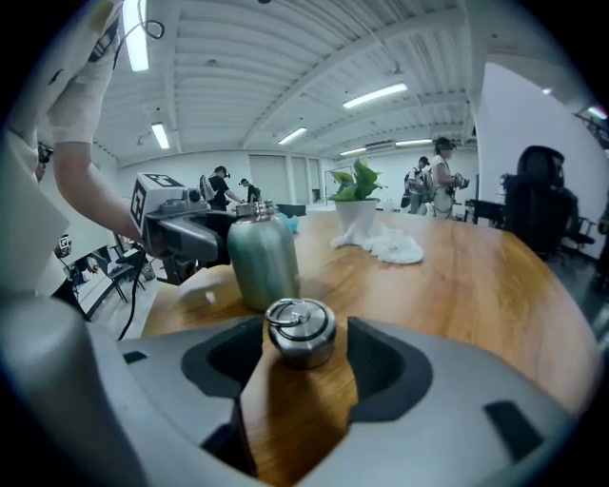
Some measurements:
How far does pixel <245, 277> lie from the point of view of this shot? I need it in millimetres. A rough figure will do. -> approx. 131 millimeters
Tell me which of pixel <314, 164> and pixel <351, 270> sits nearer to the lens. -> pixel <351, 270>
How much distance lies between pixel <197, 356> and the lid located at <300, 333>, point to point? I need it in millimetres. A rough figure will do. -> approx. 57 millimeters
